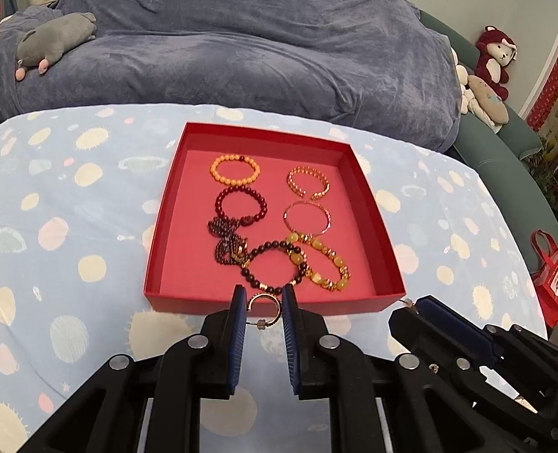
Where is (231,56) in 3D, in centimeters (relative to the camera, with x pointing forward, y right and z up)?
(75.2, -15.5, 58.5)

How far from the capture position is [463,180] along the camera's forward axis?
52.9cm

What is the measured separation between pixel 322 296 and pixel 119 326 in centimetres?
20.4

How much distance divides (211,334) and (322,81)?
3.088 ft

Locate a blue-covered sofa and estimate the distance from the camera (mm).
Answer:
(242, 46), 815 mm

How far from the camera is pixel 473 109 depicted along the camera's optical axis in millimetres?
1261

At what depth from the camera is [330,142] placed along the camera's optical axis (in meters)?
0.366

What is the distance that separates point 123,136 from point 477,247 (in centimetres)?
64.8

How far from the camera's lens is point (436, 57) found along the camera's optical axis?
3.228 ft

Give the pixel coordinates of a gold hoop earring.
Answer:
(264, 309)

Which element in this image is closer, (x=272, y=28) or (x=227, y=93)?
(x=227, y=93)

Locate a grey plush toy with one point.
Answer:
[55,39]

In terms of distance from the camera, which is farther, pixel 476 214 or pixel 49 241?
pixel 476 214

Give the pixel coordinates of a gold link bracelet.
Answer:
[307,182]

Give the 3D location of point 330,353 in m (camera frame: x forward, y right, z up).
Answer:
(0.073, 0.016, -0.039)

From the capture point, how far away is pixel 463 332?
0.101m

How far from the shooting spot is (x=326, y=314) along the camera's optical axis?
0.248 meters

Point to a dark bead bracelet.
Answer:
(273,264)

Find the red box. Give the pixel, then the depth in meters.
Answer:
[161, 245], 0.233 meters

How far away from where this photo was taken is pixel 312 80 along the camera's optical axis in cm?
81.2

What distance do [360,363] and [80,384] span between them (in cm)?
23.7

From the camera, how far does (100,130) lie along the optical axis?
0.344 meters

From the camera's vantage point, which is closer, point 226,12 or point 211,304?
point 211,304
